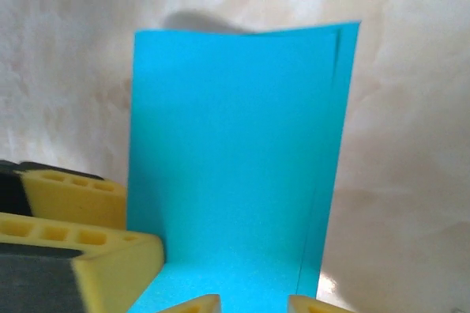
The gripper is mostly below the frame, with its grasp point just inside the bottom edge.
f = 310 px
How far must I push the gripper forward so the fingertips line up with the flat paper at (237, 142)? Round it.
0.04 metres
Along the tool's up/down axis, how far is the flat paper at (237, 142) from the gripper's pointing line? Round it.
Up by 0.04 metres
